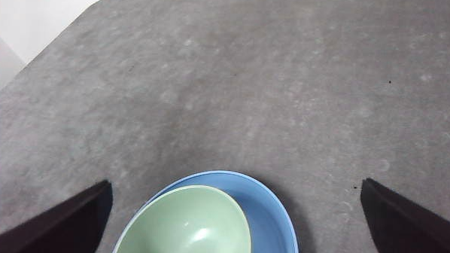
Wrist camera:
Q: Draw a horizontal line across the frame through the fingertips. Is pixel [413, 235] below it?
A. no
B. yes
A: B
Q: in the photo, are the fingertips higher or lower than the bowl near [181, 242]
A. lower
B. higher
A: B
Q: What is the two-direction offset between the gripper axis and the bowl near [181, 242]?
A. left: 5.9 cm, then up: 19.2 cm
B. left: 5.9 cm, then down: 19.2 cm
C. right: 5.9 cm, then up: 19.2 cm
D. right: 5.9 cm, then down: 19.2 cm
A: B
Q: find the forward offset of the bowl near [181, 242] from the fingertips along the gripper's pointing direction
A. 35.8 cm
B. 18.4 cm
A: B
